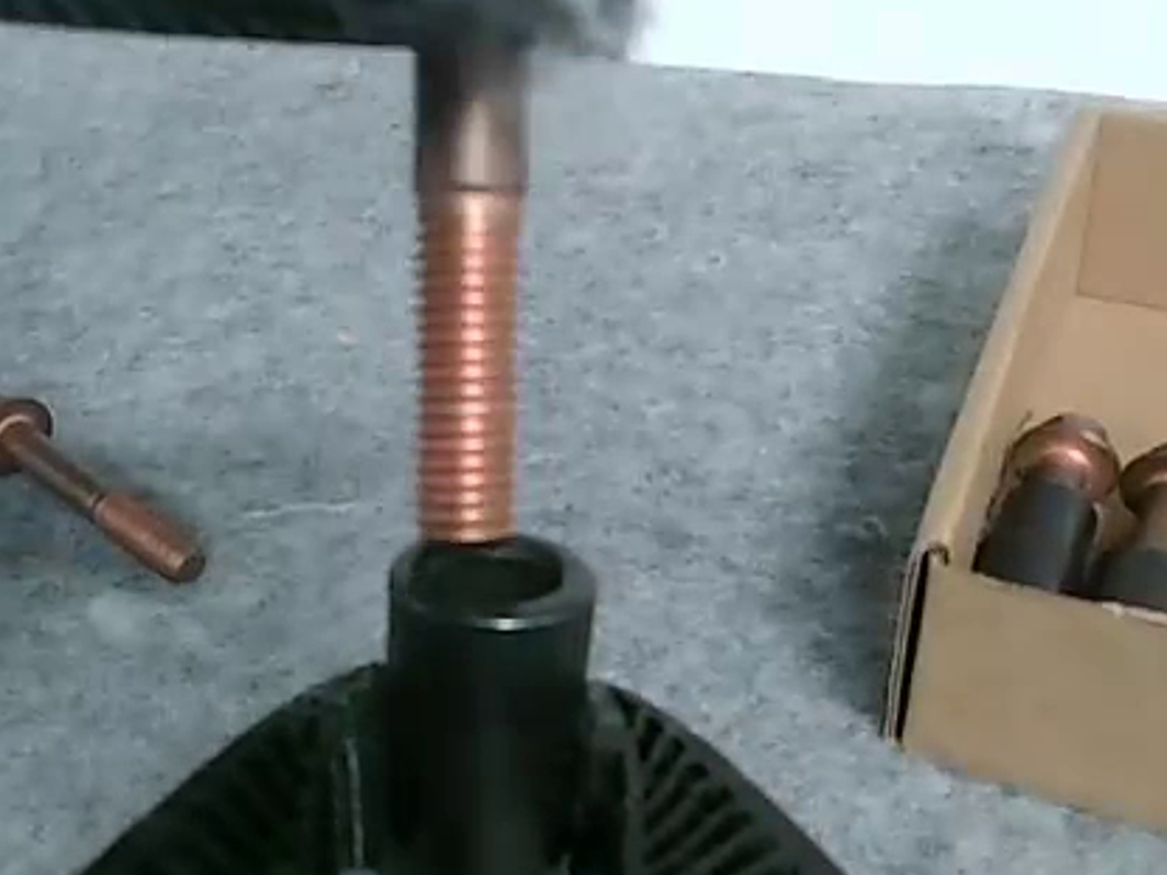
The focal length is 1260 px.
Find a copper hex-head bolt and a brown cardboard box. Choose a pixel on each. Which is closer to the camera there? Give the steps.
Copper hex-head bolt: pixel (465, 319), depth ≈ 11.2 cm
Brown cardboard box: pixel (1137, 687), depth ≈ 18.5 cm
Depths: 11.2 < 18.5
Closer to the camera: copper hex-head bolt
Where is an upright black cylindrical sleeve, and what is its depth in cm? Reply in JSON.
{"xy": [493, 631], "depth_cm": 10.7}
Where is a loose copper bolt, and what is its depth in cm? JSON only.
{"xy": [82, 490], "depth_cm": 26.8}
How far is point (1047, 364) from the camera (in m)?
0.29
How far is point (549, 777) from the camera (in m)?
0.12
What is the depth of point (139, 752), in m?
0.23
